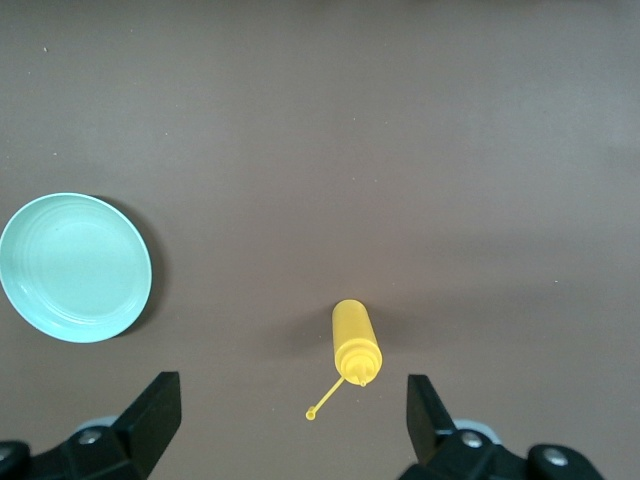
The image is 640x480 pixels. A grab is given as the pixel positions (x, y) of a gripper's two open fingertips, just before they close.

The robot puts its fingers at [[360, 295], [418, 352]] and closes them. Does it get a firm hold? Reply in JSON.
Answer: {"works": false, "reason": "misses"}

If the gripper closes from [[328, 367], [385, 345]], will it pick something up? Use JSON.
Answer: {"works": true}

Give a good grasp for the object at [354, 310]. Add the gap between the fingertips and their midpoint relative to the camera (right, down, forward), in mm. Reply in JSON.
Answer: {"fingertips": [[331, 344], [380, 371]], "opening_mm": 59, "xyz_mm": [35, 120, 399]}

